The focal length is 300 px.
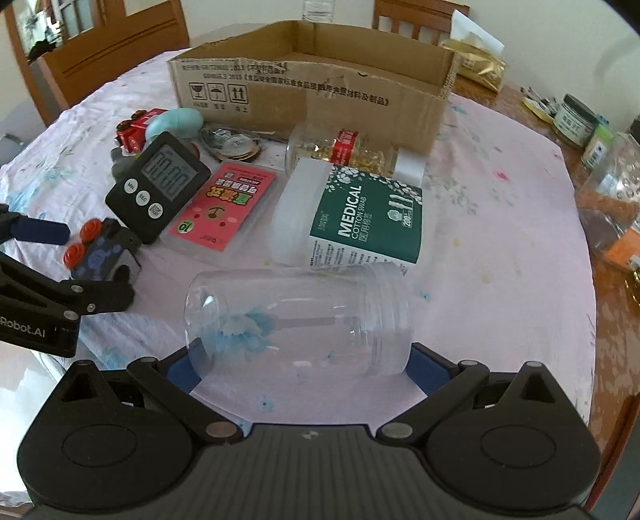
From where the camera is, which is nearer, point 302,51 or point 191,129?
point 191,129

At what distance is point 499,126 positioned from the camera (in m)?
0.297

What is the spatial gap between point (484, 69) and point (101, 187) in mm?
587

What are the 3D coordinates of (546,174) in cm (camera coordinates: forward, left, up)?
(25.1, -27.3, 11.7)

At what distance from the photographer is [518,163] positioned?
0.835 feet

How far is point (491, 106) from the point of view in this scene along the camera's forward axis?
340mm

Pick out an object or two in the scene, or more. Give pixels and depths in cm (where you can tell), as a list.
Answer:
- capsule bottle (344, 152): 17.7 cm
- cotton swab box (352, 215): 14.3 cm
- black timer (160, 188): 17.8 cm
- pink card (222, 208): 18.8 cm
- open cardboard box (311, 96): 19.2 cm
- clear plastic jar (300, 319)

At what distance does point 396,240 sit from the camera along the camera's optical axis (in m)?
0.139

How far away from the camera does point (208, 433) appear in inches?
2.13

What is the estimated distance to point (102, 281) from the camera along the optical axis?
13.3cm

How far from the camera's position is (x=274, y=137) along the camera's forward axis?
239 millimetres

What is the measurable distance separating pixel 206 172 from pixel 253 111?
8.4cm

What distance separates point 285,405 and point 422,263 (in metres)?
0.118

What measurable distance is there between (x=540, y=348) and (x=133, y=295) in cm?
25.9

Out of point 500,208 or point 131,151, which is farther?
point 131,151

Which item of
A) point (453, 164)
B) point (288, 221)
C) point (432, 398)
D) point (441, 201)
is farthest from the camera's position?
point (453, 164)

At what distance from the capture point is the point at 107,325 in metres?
0.150

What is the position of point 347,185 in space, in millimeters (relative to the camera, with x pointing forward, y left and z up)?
(156, -19, 48)
